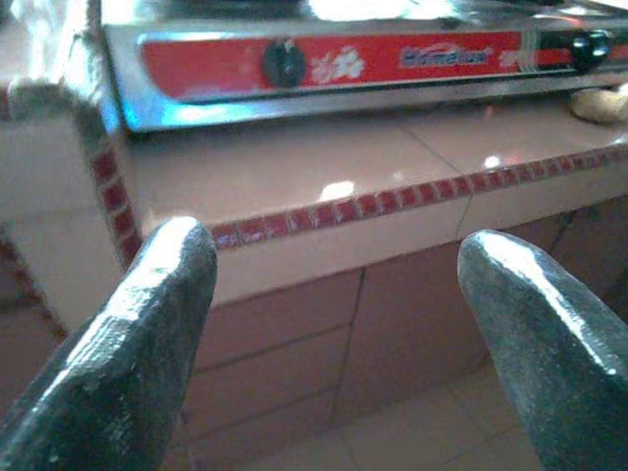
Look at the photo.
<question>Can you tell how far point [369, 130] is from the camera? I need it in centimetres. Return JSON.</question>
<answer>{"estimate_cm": 41.3}</answer>
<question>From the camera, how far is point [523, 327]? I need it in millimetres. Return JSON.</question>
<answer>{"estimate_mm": 75}</answer>
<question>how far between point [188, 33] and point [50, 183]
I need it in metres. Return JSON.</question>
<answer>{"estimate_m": 0.177}</answer>
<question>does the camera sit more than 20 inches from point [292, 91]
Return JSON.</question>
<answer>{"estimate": false}</answer>
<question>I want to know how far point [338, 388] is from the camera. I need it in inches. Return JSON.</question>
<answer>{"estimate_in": 26.7}</answer>
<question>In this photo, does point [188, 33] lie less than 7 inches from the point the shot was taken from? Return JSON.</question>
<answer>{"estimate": false}</answer>
